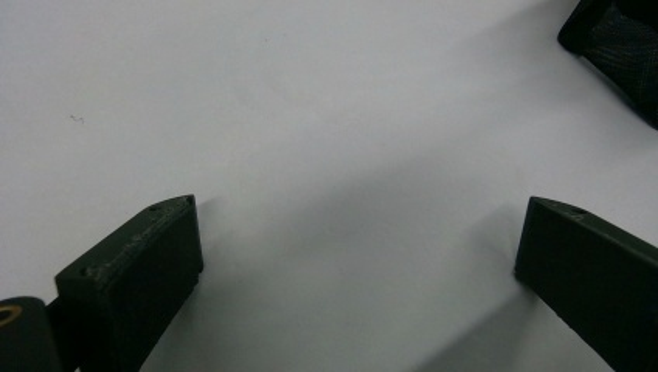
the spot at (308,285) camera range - 9.9 cm
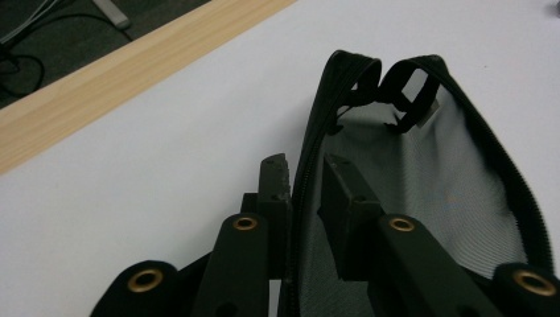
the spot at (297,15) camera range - 27.9 cm
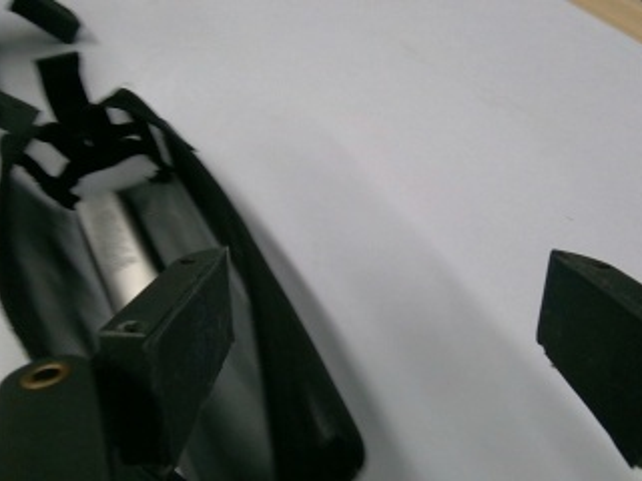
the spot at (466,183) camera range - 25.2 cm
